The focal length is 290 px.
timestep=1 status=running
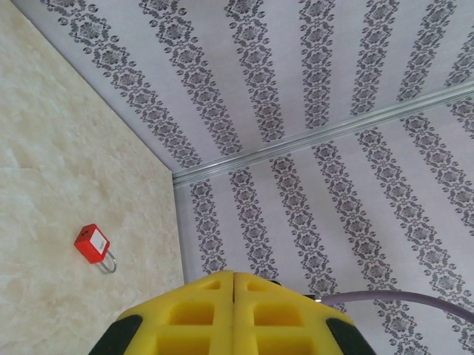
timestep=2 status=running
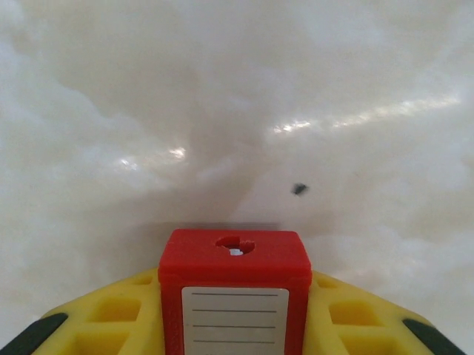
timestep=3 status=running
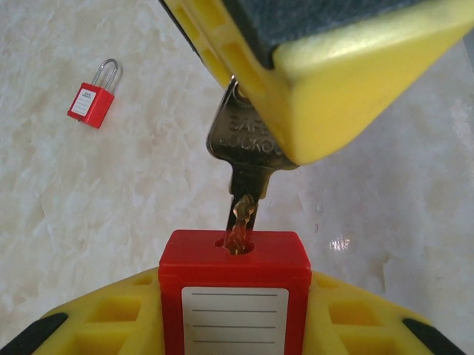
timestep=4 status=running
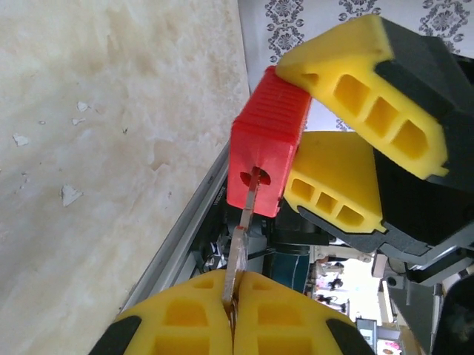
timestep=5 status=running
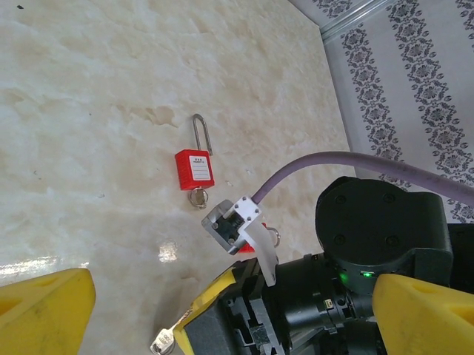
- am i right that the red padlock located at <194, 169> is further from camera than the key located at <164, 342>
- Yep
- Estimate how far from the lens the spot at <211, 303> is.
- Roughly 0.227 meters
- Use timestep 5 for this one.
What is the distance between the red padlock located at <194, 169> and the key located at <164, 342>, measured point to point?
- Roughly 0.184 meters
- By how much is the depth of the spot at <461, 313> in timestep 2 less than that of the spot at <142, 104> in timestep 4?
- 0.142 meters
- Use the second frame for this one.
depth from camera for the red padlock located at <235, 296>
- Roughly 0.072 meters
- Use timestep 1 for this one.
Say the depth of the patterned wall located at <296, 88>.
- Roughly 0.730 meters
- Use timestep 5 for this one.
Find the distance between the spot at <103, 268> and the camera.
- Roughly 0.261 meters
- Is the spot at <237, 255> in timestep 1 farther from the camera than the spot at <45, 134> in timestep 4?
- Yep
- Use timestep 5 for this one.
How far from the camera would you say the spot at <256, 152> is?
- Roughly 0.476 meters
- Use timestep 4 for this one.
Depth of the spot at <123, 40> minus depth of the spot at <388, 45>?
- Roughly 0.135 meters
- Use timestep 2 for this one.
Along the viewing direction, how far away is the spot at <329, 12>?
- Roughly 0.081 meters
